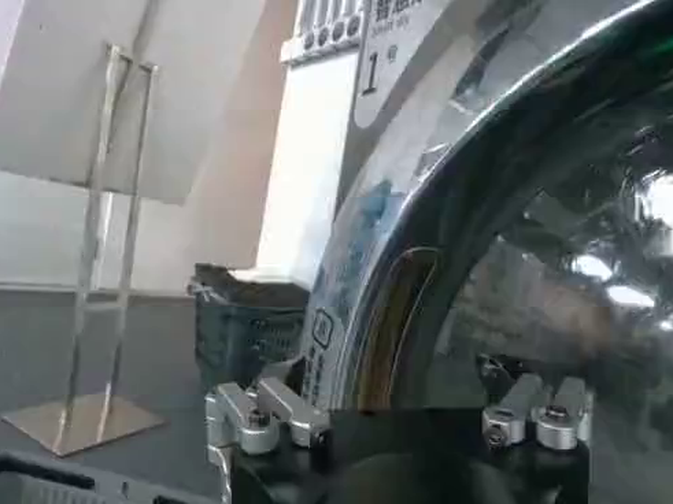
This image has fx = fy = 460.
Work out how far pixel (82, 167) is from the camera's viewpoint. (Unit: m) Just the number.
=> 1.287
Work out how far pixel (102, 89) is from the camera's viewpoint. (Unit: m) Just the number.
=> 1.254
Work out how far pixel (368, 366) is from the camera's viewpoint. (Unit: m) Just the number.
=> 0.277
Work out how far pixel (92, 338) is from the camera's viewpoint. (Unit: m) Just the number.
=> 1.946
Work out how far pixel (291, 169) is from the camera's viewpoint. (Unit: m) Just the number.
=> 1.917
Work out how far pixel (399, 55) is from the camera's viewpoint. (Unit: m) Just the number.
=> 0.332
